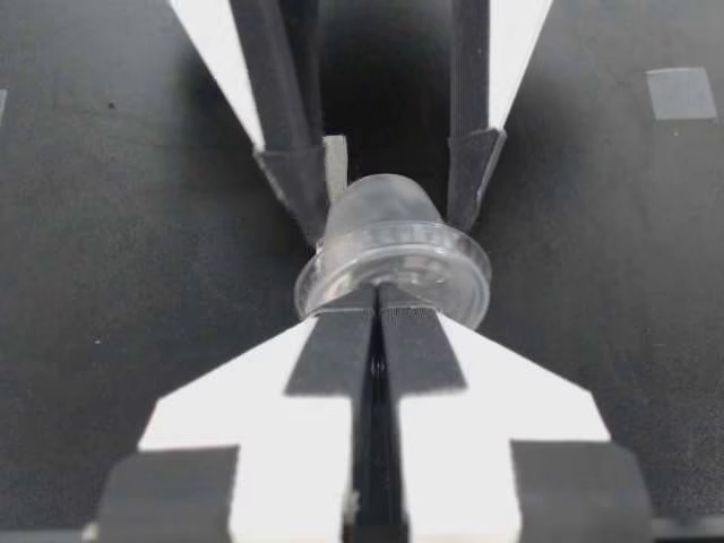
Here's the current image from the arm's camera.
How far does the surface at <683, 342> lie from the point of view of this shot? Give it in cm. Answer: 18.8 centimetres
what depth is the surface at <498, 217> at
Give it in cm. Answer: 20.1 centimetres
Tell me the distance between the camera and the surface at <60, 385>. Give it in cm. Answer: 18.4 centimetres
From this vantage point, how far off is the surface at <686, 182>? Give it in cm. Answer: 20.5 centimetres
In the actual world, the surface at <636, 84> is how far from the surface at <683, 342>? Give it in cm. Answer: 8.1 centimetres
